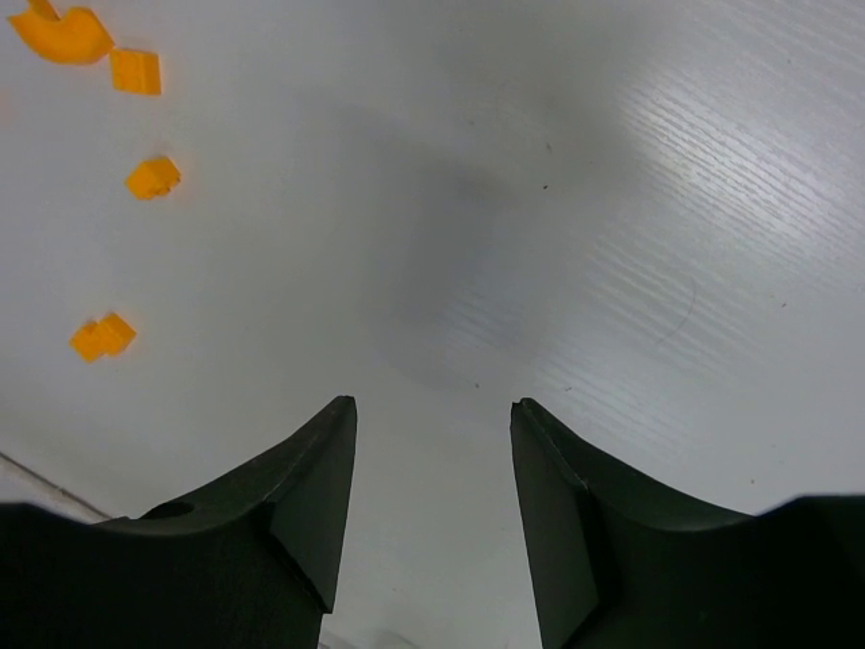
Q: If the screen darkens row by row starting at the bottom, which of the small block located at [115, 334] or the curved orange lego located at [76, 39] goes dark first? Return JSON.
A: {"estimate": "the small block"}
Q: If this image were split down the middle into two tiles, which tile would hold the small orange brick located at [133, 68], left or right? Return JSON.
A: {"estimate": "left"}
